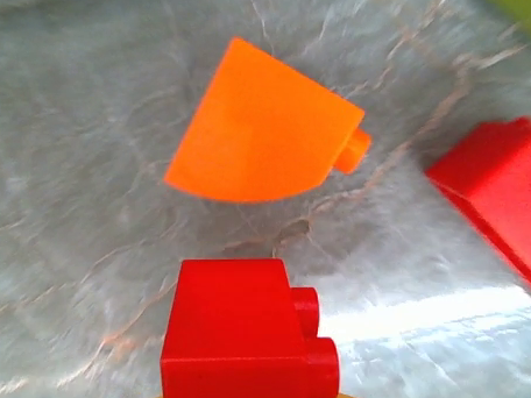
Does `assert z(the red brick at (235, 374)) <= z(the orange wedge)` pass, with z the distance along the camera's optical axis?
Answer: yes
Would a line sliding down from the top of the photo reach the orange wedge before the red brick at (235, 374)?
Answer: yes
